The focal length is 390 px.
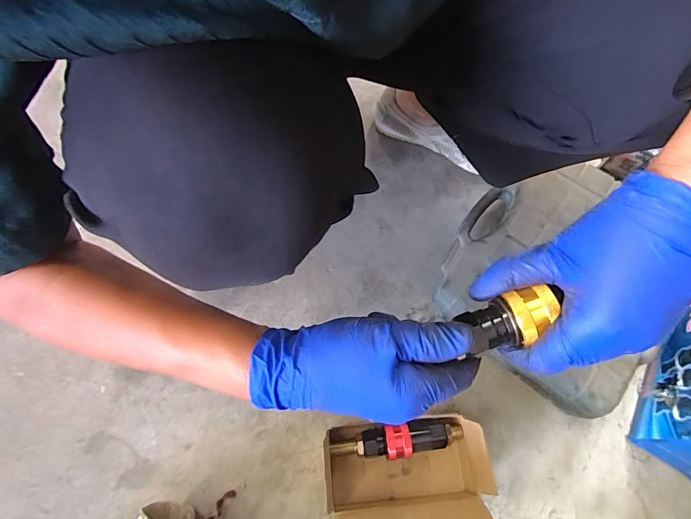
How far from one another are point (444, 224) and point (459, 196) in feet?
0.196

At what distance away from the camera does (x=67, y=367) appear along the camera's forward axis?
0.488 metres

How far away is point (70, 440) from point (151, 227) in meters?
0.436

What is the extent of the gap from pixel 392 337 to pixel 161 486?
14.86 inches

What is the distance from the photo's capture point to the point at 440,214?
1.966 ft

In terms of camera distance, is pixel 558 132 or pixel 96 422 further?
pixel 96 422

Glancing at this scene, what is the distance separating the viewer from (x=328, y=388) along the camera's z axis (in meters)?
0.232

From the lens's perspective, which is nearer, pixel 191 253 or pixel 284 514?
pixel 191 253

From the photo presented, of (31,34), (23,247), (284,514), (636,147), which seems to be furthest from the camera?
(284,514)

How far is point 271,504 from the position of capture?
0.432 m

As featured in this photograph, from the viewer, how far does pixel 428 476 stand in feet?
1.466

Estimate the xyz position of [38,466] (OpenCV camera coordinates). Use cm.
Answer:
(-35.0, 23.6, 44.0)

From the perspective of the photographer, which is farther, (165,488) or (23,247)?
(165,488)

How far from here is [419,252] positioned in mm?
571

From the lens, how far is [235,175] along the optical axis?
6.04 inches

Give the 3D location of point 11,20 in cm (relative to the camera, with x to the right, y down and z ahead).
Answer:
(-11.1, -7.9, 12.8)

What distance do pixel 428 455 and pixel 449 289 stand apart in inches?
7.77

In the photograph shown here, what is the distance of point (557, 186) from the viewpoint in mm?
545

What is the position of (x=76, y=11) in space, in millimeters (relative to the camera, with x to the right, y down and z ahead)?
(-95, -88, 137)

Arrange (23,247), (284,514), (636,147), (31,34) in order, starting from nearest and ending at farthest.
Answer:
(31,34) → (23,247) → (636,147) → (284,514)

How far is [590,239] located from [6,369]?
630mm

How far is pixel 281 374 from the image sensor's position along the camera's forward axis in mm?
235

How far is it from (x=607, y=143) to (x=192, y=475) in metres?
0.529
